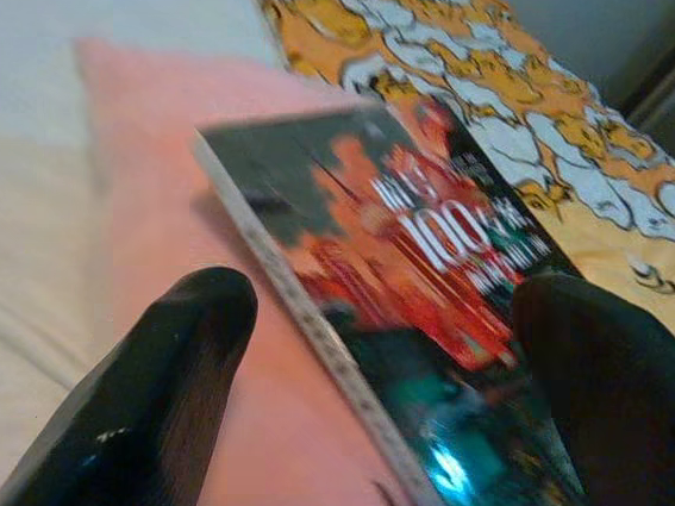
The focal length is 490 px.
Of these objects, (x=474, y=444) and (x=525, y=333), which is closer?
(x=525, y=333)

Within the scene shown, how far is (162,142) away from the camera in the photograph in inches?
8.43

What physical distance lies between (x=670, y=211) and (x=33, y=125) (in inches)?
31.04

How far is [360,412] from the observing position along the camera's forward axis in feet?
0.438

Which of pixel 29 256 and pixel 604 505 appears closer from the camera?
pixel 604 505

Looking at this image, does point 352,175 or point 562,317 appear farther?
point 352,175

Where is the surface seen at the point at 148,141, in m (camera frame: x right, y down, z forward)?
(-0.085, -0.050, 0.219)

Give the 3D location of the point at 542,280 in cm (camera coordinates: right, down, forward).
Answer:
(4.1, 0.6, 9.7)

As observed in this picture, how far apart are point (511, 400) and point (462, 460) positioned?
3.2cm

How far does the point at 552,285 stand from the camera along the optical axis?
0.092m

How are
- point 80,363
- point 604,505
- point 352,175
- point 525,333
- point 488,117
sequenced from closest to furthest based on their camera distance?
1. point 604,505
2. point 525,333
3. point 352,175
4. point 80,363
5. point 488,117

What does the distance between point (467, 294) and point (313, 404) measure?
0.072 metres

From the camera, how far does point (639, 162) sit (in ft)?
2.611

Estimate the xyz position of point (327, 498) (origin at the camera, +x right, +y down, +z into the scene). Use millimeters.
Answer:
(-2, 61, 121)

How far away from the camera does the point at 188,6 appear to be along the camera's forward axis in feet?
1.843

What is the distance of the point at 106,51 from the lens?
26.8cm

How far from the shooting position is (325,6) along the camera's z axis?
2.332 ft

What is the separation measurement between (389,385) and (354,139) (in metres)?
0.100

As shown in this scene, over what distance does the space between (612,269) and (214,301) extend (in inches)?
18.17

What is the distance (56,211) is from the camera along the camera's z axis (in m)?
0.298

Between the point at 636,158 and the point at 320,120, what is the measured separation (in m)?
0.807

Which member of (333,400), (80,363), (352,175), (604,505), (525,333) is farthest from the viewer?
(80,363)

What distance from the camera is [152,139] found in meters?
0.217
